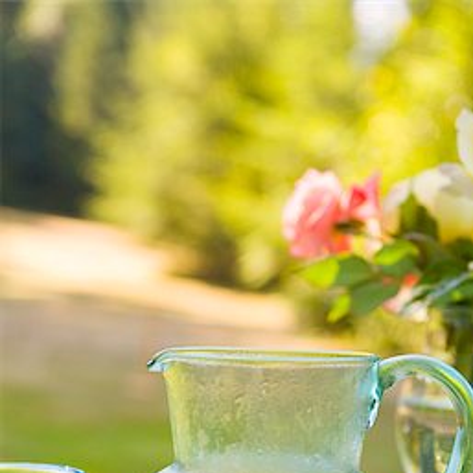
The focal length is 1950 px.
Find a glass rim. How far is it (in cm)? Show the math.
Pixel: (260, 357)
Edge pixels: (153, 357), (378, 357)
Apparent span = 378 - 153 = 225 px
Actual span ≈ 12.7 cm
Distance = focal length × actual span / apparent span = 1950 × 12.7 / 225 = 110.1 cm
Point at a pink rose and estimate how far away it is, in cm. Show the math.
Pixel: (315, 216)
Edge pixels: (311, 258), (319, 172)
Apparent span = √((319 - 311)² + (258 - 172)²) = 86 px
Actual span ≈ 6.9 cm
Distance = focal length × actual span / apparent span = 1950 × 6.9 / 86 = 156.5 cm
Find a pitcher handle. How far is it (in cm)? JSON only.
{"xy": [459, 462], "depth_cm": 115.4}
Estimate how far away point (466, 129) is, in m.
1.41
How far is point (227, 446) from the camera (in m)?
1.10
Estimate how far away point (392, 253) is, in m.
1.47
